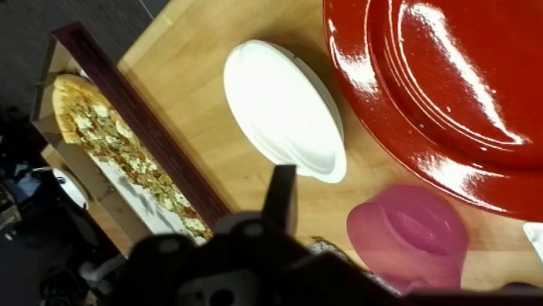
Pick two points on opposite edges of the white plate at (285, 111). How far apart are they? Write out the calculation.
Actual span ≈ 16.3 cm
Edges: (235, 48), (340, 180)
Apparent span = √((340 − 235)² + (180 − 48)²) = 169 px
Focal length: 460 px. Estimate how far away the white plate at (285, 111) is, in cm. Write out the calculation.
Distance from the camera = focal length × actual span ÷ apparent span = 460 × 16.3 ÷ 169 = 44.4 cm
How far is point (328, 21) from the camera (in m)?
0.352
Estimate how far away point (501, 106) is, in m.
0.322
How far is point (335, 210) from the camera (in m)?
0.536
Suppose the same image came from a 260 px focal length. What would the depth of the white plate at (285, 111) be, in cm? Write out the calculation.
Distance from the camera = focal length × actual span ÷ apparent span = 260 × 16.3 ÷ 169 = 25.1 cm
